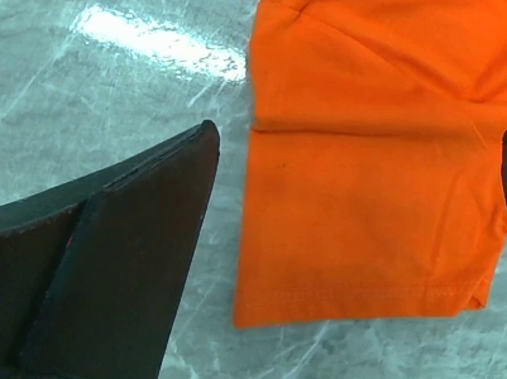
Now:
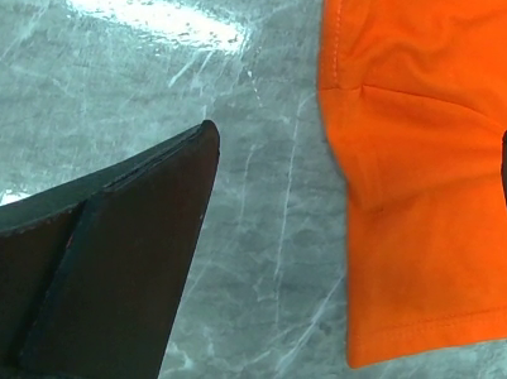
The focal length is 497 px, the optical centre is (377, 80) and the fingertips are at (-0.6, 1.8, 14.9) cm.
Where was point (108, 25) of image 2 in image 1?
[134, 48]
